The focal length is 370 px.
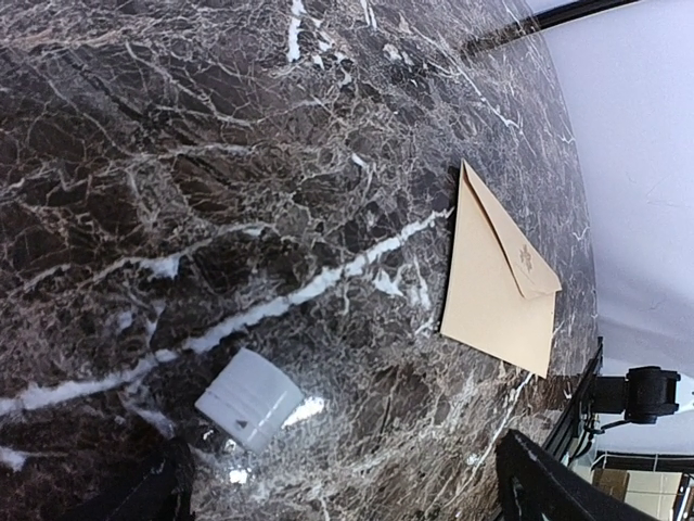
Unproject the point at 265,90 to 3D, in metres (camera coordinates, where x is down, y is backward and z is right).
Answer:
(-0.063, -0.127, -0.027)

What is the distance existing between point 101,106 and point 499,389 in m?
0.277

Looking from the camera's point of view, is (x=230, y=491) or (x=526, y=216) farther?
(x=526, y=216)

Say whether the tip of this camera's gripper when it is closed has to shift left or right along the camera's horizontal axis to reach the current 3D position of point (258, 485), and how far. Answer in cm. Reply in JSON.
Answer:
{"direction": "left", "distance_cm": 3.0}

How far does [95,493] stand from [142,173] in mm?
93

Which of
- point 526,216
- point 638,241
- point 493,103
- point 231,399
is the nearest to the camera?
point 231,399

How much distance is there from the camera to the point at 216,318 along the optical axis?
10.8 centimetres

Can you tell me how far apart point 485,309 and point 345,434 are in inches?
5.03

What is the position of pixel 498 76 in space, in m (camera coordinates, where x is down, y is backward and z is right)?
(-0.181, -0.310, 0.157)

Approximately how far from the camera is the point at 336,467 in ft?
0.440

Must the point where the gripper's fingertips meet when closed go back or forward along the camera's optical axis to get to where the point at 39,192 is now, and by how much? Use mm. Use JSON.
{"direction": "back", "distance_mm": 18}

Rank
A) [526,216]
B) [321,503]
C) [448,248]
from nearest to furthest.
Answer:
[321,503] < [448,248] < [526,216]

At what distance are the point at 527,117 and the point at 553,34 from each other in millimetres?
550

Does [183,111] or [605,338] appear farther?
[605,338]

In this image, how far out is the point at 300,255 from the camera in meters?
0.132

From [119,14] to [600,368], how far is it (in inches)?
33.87

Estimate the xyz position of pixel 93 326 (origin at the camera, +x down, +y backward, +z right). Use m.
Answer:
(0.017, -0.083, -0.064)

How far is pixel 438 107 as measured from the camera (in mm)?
214

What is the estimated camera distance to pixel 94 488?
0.074 meters

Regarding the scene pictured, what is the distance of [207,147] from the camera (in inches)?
4.34

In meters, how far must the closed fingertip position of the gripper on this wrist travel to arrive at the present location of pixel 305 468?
0.041

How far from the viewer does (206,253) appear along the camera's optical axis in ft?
0.354

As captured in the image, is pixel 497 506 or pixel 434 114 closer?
pixel 434 114

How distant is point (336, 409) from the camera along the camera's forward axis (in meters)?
0.137

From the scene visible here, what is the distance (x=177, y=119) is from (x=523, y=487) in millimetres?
143

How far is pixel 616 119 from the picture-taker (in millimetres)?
585

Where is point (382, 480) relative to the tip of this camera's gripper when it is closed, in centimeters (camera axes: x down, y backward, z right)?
(4.7, -5.9, 1.8)
